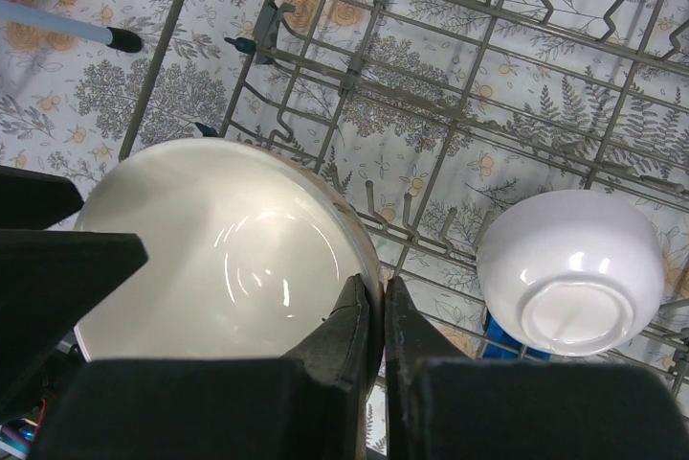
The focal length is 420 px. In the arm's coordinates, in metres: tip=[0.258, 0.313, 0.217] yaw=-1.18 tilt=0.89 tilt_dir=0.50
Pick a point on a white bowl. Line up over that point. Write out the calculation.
White bowl: at (568, 251)
Spot straight below the gripper: (413, 258)
Error right in the image: about 0.090 m
Error up in the image: about 0.009 m
Image right, in the arm's axes = (cos(yaw), sin(yaw)) = (cos(-1.18), sin(-1.18)) = (0.381, -0.925)
Image up, in the arm's axes = (-sin(yaw), cos(yaw)) = (0.925, 0.381)
Move = error right * image right + error up * image up = 0.090 * (0.381, -0.925) + 0.009 * (0.925, 0.381) = (0.043, -0.080) m
Target = tip + move = (0.258, 0.313) + (0.043, -0.080) = (0.301, 0.233) m
Distance to move = sqrt(0.043^2 + (-0.080)^2) = 0.091 m
Already lined up (within 0.02 m)? 0.091 >= 0.02, so no
